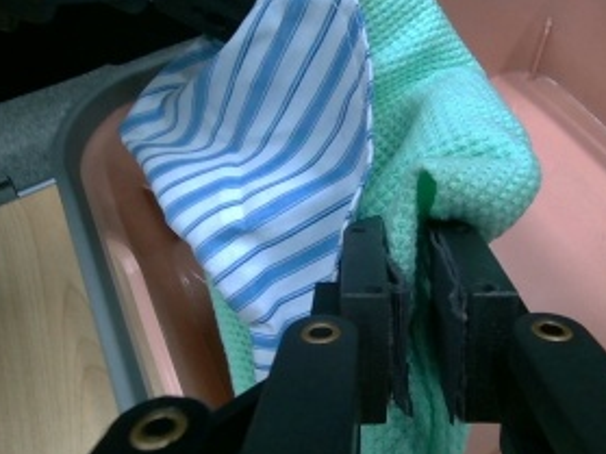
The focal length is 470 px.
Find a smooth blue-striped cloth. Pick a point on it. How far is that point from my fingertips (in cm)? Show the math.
Where the fingertips would meet: at (403, 259), depth ≈ 11.2 cm
Smooth blue-striped cloth: at (246, 124), depth ≈ 12.7 cm
Ahead = object depth - fingertip depth = 12.7 - 11.2 = 1.5 cm
Right of the fingertips ≈ -4.1 cm
Down from the fingertips ≈ -3.5 cm
Total distance = sqrt(ahead^2 + right^2 + down^2) = sqrt(1.5^2 + (-4.1)^2 + (-3.5)^2) = 5.6 cm
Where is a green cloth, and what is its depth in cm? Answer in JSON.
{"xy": [455, 170], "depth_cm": 9.1}
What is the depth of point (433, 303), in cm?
8.9
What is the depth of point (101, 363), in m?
0.216
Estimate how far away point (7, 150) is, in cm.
103.3
